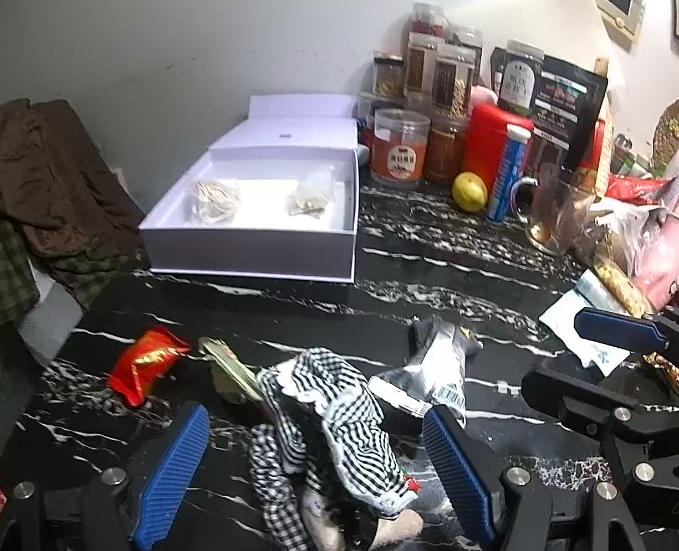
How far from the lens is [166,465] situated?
2.69 inches

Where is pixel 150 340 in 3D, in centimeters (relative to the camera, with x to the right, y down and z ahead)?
(-14.9, 4.8, 23.6)

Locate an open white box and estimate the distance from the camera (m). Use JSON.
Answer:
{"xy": [258, 206], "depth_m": 0.443}

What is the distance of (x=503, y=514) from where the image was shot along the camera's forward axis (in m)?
0.06

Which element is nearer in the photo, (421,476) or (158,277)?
(421,476)

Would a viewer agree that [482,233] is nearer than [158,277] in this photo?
No

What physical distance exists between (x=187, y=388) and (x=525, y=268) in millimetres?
401

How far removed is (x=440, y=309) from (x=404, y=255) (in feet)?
0.28

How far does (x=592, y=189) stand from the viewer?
0.38m

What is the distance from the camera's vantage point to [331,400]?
170 mm

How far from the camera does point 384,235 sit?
16.32 inches

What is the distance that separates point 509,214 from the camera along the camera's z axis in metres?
0.50

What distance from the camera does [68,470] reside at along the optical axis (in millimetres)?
166

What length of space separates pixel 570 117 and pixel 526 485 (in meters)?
0.55

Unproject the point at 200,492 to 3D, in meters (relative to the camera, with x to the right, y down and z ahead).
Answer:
(-0.091, 0.142, 0.178)

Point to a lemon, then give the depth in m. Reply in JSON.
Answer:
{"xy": [469, 191], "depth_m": 0.449}

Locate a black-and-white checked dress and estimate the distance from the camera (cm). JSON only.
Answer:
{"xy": [330, 439], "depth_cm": 14.9}

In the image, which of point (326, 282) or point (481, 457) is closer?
point (481, 457)

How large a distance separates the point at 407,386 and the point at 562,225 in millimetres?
353

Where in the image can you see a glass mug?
(543,212)

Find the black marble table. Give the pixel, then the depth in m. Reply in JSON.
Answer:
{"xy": [424, 272], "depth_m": 0.364}

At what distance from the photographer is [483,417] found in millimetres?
235

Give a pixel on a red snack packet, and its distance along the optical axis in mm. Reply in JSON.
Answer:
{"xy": [147, 361], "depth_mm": 222}
